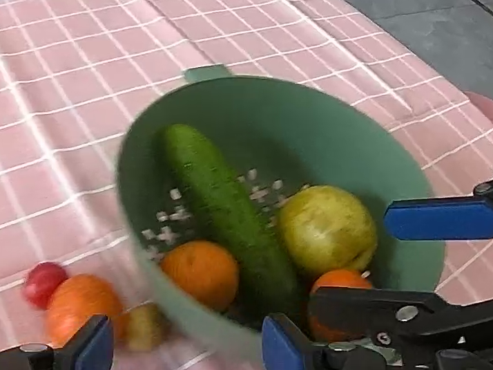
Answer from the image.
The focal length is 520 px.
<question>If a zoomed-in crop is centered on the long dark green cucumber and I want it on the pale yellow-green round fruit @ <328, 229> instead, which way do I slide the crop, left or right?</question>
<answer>right</answer>
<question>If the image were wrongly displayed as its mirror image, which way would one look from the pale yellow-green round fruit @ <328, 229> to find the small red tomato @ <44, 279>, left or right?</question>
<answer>right</answer>
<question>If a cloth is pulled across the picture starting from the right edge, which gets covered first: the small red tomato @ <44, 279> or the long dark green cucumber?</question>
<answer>the long dark green cucumber</answer>
